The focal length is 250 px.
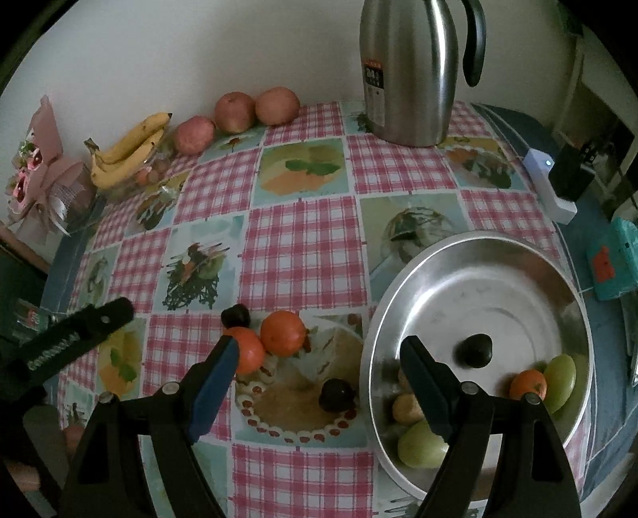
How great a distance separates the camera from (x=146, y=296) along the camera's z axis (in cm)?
25.3

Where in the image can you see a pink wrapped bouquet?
(43,171)

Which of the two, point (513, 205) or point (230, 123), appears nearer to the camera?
point (513, 205)

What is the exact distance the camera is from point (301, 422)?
0.173 m

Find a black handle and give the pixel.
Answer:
(474, 46)

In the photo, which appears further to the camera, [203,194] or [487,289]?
[203,194]

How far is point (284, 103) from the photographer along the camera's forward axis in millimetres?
314

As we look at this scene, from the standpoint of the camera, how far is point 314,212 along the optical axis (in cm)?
25.6

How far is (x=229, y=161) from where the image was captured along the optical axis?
32.3 cm

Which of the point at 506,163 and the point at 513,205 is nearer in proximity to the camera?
the point at 513,205

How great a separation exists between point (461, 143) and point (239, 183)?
1.046 ft

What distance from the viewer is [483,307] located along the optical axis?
182 mm

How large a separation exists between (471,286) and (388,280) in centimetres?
7.9

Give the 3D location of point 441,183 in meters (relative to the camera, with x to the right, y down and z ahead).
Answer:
(0.143, -0.104, 0.243)

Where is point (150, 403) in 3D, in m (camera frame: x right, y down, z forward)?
(-0.057, 0.044, 0.060)

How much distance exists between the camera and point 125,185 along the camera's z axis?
13.50 inches

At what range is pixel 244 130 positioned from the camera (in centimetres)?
35.9

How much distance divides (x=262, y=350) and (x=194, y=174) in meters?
0.305

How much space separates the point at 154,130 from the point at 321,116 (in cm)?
30.8

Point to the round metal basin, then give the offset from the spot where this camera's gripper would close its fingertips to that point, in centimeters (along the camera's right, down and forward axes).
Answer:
(479,255), offset (14.3, -5.3, 5.5)
